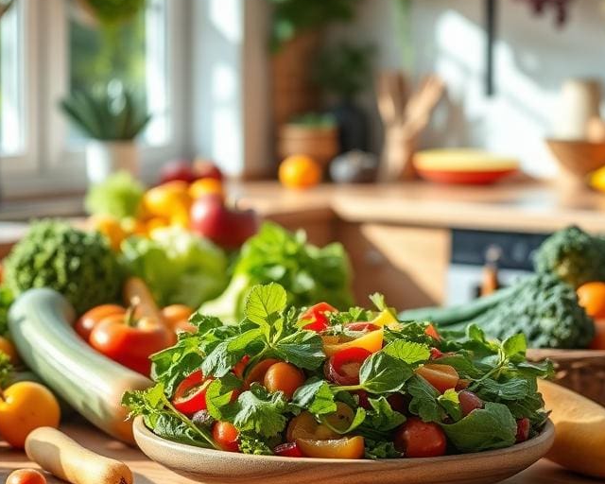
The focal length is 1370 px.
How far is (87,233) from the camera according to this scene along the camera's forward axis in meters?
1.91

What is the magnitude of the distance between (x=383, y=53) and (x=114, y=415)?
336 centimetres

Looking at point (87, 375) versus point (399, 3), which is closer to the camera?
point (87, 375)

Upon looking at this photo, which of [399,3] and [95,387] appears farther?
[399,3]

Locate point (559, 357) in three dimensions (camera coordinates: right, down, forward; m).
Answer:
(0.29, 0.13, 1.56)

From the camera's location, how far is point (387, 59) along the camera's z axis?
184 inches

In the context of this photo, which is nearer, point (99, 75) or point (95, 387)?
point (95, 387)

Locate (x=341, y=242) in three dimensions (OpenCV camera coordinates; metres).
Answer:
(0.11, 0.00, 3.80)

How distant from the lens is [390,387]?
117cm

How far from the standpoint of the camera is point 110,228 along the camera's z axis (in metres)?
2.42

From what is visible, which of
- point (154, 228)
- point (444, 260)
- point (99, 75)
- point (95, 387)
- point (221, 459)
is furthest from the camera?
point (99, 75)

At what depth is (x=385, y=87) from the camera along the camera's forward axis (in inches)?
180

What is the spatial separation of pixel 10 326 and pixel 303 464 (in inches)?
23.9

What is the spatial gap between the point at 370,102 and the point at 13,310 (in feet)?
10.4

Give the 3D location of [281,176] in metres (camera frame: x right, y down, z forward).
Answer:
(-0.07, -0.20, 4.28)

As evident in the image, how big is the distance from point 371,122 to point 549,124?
0.66 metres

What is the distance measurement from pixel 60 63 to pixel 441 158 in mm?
1196

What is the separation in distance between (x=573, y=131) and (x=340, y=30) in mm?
969

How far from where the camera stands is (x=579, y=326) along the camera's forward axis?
1574 millimetres

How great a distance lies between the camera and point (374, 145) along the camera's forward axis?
15.5 ft

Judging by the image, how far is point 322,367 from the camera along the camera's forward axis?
1.22m

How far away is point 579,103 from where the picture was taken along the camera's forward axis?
165 inches

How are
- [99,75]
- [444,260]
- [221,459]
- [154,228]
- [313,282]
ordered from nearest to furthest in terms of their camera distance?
[221,459], [313,282], [154,228], [444,260], [99,75]
